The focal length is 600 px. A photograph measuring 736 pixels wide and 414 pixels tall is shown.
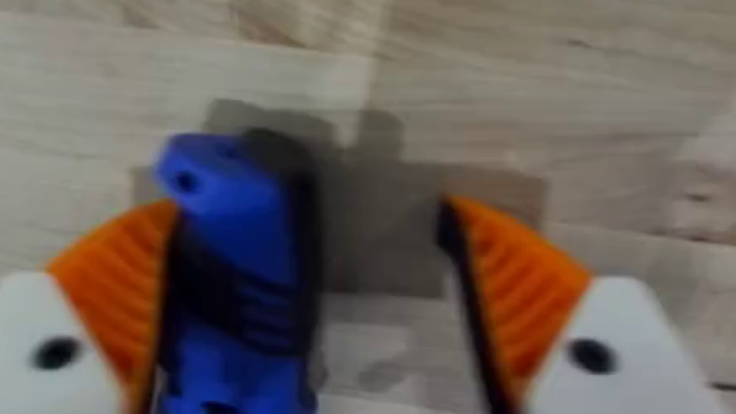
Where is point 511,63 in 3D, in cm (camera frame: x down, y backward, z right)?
(-4.4, -18.7, 4.3)

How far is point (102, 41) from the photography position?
0.182 m

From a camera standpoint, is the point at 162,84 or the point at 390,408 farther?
the point at 390,408

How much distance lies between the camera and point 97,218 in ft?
0.693

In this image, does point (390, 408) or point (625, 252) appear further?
point (390, 408)

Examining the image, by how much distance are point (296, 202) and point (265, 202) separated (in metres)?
0.010

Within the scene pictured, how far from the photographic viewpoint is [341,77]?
18.8cm

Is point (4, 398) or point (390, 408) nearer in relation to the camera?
point (4, 398)

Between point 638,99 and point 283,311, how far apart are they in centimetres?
13.0

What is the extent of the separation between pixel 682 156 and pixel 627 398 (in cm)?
12.0

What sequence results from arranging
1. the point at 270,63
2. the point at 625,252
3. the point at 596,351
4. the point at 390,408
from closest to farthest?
1. the point at 596,351
2. the point at 270,63
3. the point at 625,252
4. the point at 390,408

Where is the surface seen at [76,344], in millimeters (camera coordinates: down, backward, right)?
(34, -140, -71)

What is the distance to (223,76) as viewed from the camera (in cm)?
18.7

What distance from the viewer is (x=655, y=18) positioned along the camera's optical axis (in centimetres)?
18.4

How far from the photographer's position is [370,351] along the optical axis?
0.241 metres

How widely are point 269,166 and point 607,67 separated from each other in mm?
108

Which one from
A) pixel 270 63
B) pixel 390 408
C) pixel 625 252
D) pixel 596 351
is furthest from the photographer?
pixel 390 408

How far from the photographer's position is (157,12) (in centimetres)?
17.8

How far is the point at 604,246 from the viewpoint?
0.217m

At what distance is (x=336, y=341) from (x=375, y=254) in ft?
0.144

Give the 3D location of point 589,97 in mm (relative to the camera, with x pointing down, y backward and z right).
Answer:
(-34, -193, 68)

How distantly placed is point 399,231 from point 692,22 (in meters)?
0.109

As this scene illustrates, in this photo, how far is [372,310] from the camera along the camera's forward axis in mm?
231
